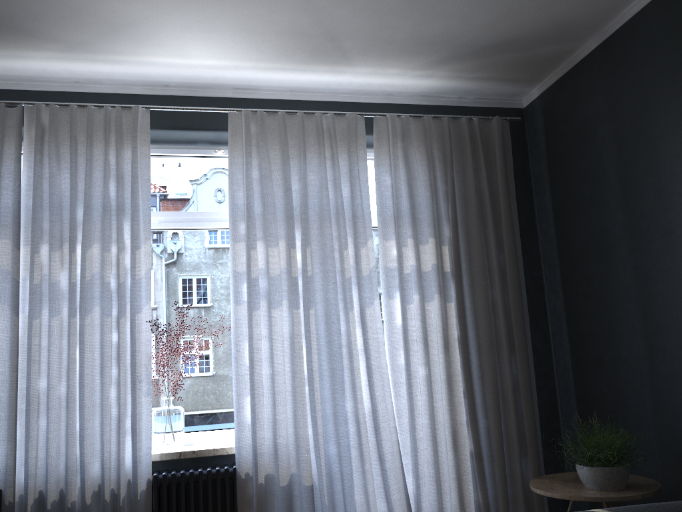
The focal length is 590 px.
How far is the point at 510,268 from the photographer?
145 inches

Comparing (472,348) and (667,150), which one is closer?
(667,150)

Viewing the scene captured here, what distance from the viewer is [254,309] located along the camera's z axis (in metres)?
3.29

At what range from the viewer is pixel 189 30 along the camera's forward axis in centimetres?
305

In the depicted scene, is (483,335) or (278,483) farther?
(483,335)

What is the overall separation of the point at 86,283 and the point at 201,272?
2.42 ft

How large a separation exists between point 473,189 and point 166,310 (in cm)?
205

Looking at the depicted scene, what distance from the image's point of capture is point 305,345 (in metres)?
3.33

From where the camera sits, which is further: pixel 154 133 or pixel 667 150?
pixel 154 133

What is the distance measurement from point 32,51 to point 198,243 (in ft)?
4.51

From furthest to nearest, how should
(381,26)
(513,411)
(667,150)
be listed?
(513,411)
(381,26)
(667,150)

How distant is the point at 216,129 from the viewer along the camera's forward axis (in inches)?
144

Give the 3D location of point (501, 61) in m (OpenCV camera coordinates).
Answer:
(0.97, -1.23, 3.58)

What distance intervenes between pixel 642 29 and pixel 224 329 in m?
2.73

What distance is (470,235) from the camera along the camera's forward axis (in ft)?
12.1

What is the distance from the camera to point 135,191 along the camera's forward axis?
3275 mm

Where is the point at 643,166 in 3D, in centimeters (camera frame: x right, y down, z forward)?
(155, -51, 302)

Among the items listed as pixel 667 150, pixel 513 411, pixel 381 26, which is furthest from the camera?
pixel 513 411

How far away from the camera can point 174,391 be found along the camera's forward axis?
3.54 meters

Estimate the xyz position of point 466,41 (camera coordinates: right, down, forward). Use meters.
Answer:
(0.71, -1.26, 3.32)

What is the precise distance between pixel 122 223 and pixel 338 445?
170 cm

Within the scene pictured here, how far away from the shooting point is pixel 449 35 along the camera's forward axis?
3253mm

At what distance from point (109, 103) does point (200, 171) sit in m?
0.66
